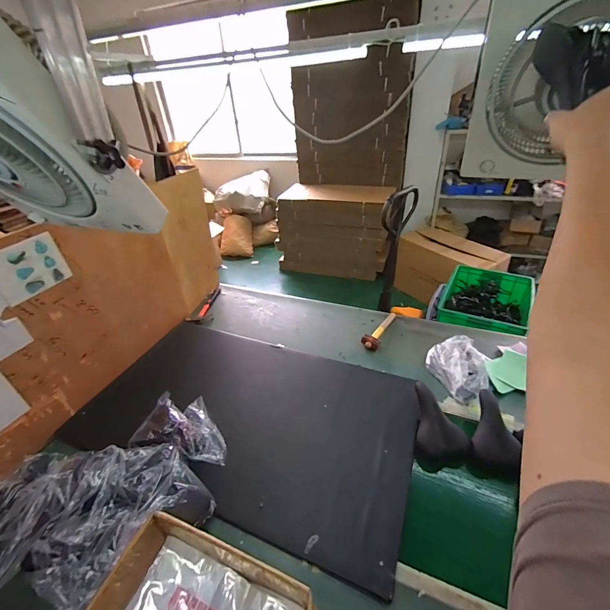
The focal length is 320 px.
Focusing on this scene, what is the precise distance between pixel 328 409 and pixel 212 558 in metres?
0.556

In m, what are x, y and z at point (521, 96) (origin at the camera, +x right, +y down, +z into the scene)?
(0.413, -0.398, 0.606)

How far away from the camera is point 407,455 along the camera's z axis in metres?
0.998

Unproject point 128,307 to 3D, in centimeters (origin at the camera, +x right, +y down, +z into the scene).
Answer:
(-73.7, 1.0, 132.6)

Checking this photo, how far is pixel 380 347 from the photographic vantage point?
1.409 m

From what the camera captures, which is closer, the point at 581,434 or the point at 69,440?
the point at 581,434

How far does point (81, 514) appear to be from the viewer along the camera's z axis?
883 millimetres

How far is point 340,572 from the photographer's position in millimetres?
786

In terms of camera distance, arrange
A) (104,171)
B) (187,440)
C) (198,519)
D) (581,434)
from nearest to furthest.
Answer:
1. (581,434)
2. (104,171)
3. (198,519)
4. (187,440)

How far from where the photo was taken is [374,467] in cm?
96.4

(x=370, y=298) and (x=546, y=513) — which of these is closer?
(x=546, y=513)

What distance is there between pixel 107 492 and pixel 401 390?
95.8cm

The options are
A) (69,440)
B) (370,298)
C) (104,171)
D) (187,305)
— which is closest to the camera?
(104,171)

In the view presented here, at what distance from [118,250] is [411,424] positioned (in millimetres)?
1257

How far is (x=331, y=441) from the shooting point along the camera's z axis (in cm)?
106.7

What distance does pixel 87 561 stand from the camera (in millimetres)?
767

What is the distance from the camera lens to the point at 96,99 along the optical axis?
0.403 metres

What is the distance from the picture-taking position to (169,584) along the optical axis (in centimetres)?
72.4

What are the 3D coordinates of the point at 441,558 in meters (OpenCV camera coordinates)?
(0.344, 0.637, 0.799)

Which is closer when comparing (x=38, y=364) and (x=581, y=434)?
(x=581, y=434)

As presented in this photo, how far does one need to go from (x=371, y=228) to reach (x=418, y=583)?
7.994 ft

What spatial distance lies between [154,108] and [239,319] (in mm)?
1024

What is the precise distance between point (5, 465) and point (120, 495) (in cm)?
45.1
